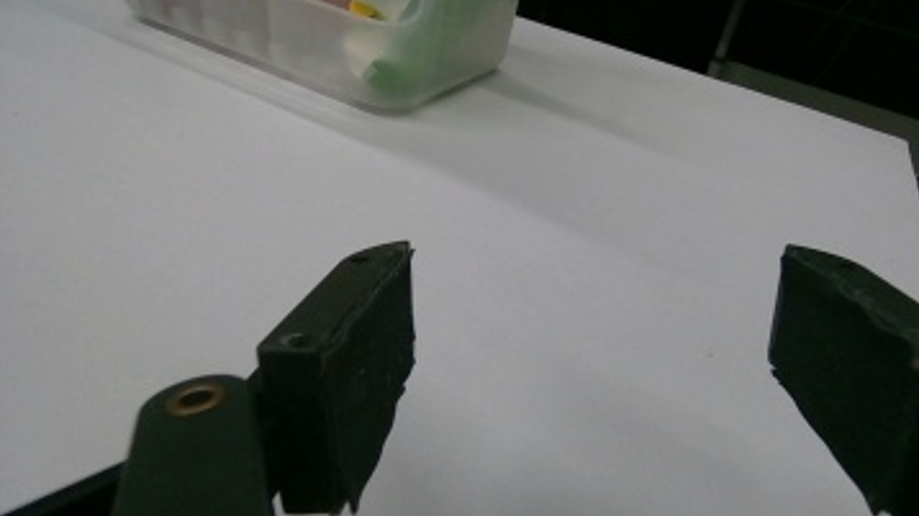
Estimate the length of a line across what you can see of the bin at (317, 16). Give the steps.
Actual span ≈ 22.7 cm
Opposite edges: (145, 19), (514, 19)
Span in the image = 514 − 145 = 369 px
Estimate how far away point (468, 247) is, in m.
0.218
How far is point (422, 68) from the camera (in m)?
0.291
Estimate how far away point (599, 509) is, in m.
0.140
